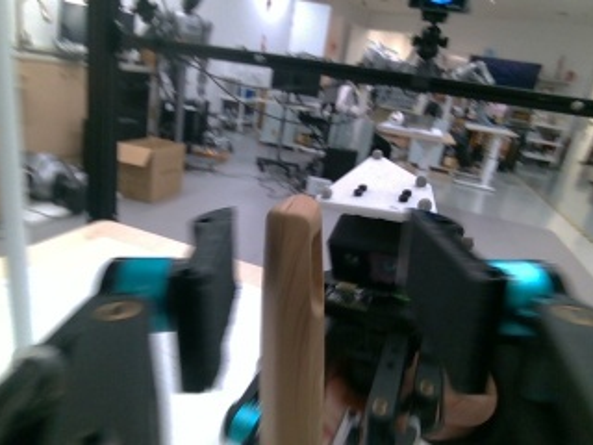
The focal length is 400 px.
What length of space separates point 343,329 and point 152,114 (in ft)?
11.799

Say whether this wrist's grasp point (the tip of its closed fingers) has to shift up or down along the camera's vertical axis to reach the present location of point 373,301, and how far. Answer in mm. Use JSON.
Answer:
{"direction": "down", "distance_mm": 31}

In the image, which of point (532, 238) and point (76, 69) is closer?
point (76, 69)

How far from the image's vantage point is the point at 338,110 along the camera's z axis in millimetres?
3703

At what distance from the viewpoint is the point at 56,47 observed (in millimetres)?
3030

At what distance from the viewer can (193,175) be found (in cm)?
341.1

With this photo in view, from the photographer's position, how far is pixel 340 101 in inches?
144.07

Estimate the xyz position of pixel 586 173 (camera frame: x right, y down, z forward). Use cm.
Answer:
(333.5, -56.6, 472.5)

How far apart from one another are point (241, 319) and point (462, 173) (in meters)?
4.692

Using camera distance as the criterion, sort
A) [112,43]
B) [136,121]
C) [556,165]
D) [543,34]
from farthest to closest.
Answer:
1. [556,165]
2. [543,34]
3. [136,121]
4. [112,43]

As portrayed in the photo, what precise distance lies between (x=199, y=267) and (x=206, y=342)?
0.014m

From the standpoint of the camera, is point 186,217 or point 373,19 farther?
point 373,19

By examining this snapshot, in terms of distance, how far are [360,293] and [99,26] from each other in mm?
1356

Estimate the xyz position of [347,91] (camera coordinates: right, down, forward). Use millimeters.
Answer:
(456, -1181, 3654)

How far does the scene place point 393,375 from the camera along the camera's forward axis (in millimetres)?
164

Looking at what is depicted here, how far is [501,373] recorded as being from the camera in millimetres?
73

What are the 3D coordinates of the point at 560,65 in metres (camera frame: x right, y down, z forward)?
(2.920, -1.736, 4.533)

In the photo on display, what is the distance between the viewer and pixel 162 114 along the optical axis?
3.473 metres

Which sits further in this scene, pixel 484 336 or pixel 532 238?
pixel 532 238

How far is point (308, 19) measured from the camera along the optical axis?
4.435 meters

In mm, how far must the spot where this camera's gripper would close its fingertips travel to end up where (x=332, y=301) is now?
90

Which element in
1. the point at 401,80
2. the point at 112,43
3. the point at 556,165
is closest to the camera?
the point at 401,80

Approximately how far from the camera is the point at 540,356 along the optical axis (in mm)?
63

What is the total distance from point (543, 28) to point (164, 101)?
4.126 m

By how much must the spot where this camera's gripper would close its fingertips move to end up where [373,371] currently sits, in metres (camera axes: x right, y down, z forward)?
(0.030, 0.062, 0.073)

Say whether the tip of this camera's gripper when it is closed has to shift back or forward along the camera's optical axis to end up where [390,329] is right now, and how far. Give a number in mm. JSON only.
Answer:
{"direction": "forward", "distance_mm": 75}

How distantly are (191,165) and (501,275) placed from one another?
3.746 metres
